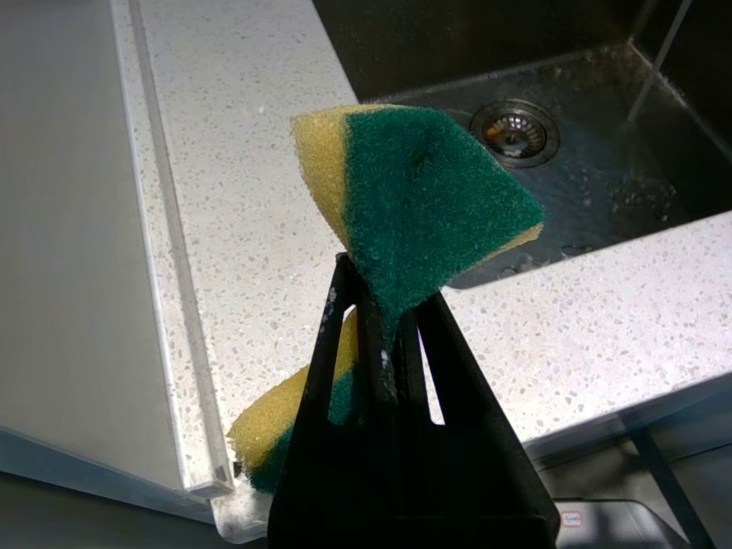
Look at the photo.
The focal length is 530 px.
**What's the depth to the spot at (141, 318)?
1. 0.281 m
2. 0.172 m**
1

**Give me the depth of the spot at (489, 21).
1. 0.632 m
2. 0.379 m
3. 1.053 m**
1

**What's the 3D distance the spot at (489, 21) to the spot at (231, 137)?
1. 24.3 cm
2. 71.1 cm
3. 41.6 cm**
3

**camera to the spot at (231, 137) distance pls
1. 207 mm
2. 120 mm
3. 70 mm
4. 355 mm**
4

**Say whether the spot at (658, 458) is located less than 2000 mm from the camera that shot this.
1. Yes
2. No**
1

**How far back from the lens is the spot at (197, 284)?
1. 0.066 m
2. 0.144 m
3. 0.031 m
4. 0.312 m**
4

